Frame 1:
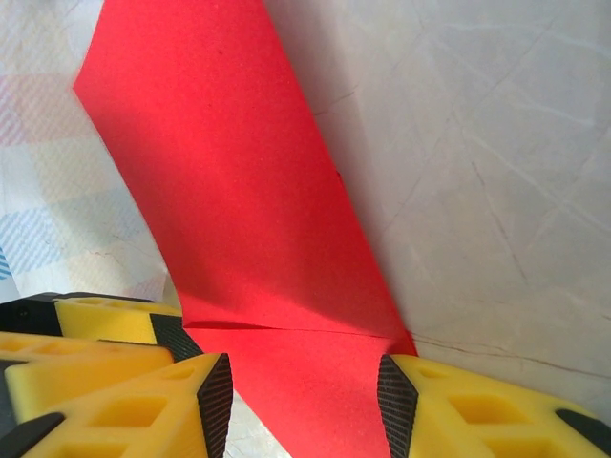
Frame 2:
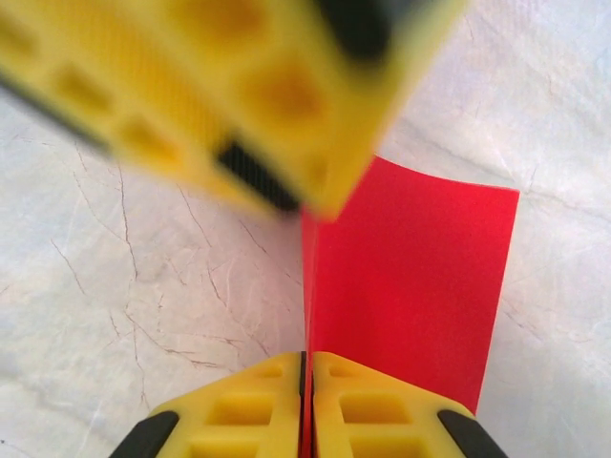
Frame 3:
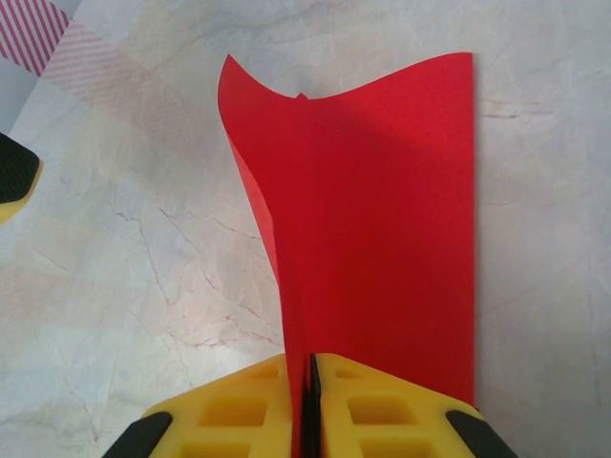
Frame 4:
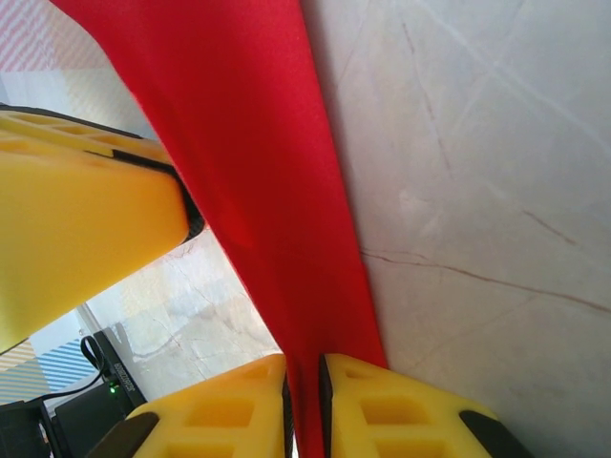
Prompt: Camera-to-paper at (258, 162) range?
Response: 7.5 centimetres

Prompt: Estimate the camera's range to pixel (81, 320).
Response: 56.0 centimetres

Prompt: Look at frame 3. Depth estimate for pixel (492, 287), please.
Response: 9.1 centimetres

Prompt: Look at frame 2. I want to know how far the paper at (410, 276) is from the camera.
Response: 14.4 centimetres

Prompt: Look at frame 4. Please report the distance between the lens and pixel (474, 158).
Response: 5.2 centimetres

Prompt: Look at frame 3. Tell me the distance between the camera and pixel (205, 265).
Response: 15.7 centimetres

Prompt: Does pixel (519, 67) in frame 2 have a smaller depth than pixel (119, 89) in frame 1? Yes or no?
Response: No

